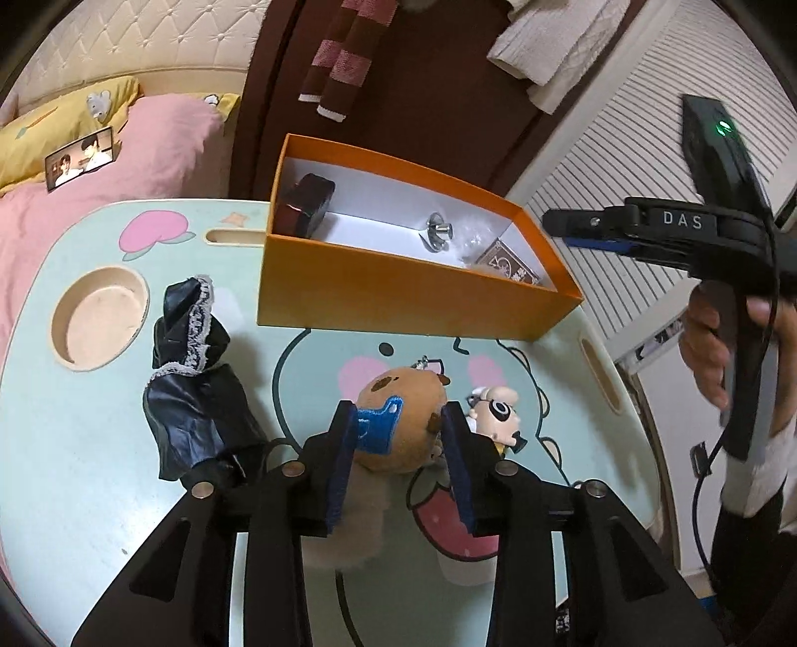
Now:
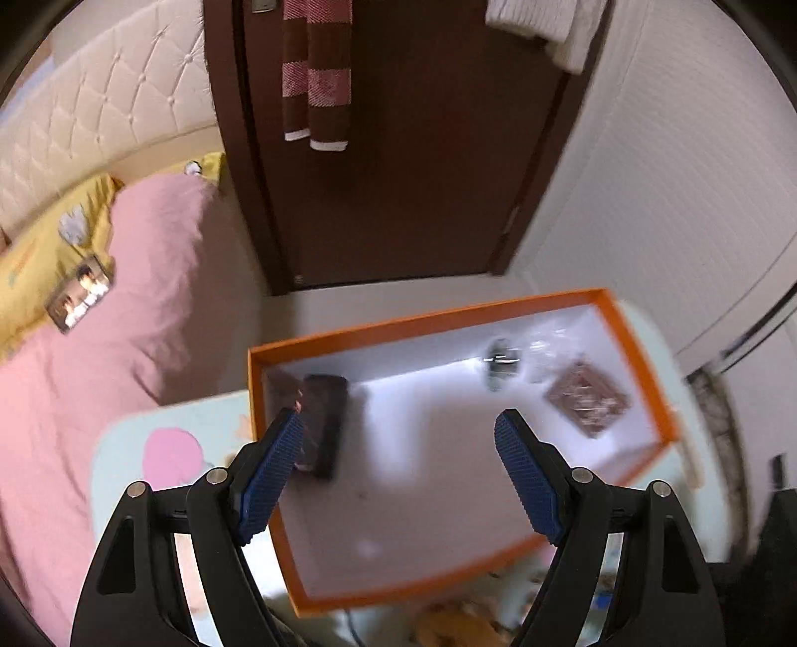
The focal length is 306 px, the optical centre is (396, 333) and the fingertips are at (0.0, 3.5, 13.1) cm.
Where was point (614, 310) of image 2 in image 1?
[532, 223]
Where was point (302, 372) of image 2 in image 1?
[305, 170]
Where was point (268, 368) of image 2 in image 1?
[288, 157]
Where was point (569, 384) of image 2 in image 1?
[491, 253]
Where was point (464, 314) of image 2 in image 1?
[418, 171]
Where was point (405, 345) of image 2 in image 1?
[374, 181]
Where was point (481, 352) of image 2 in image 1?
[423, 224]
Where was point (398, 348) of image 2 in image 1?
[369, 182]
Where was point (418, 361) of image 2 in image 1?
[378, 206]
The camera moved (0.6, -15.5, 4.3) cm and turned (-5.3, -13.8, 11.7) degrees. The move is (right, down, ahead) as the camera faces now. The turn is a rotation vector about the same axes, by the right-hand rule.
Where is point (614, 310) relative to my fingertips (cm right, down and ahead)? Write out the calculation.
Same point in image 1: (532, 223)
Lens distortion: too large to triangulate
Estimated depth: about 18.9 cm
Right of the camera: about 16.6 cm
Down from the camera: about -1.7 cm
From the fingertips = (right, down, depth) - fingertips = (16.6, -1.7, 18.9) - (0.0, 3.5, 13.1) = (16.6, -5.2, 5.8) cm
If I closed now, would that point be between the fingertips? no
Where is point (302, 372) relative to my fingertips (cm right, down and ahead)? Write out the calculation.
Same point in image 1: (305, 170)
Lens distortion: too large to triangulate
Estimated depth: about 16.8 cm
Right of the camera: about -5.4 cm
Down from the camera: about 2.3 cm
From the fingertips = (right, down, depth) - fingertips = (-5.4, 2.3, 16.8) - (0.0, 3.5, 13.1) = (-5.4, -1.2, 3.7) cm
If I closed now, would that point be between the fingertips? no
